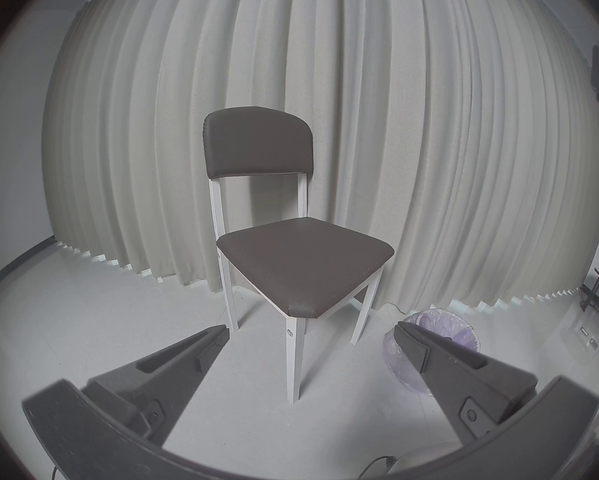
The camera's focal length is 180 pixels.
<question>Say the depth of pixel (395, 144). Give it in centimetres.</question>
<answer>57.2 cm</answer>
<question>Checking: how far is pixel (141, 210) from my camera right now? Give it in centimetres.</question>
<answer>77.4 cm</answer>
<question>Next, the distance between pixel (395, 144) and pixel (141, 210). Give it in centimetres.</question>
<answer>123.2 cm</answer>
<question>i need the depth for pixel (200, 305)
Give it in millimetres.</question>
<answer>816 mm</answer>
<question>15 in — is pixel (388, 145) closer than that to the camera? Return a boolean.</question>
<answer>False</answer>
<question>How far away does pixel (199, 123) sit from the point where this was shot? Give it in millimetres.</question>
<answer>584 mm</answer>
